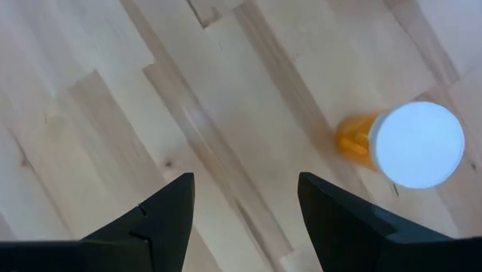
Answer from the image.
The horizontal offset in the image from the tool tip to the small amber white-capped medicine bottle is three inches right.
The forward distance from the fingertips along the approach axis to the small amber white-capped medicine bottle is one inch.
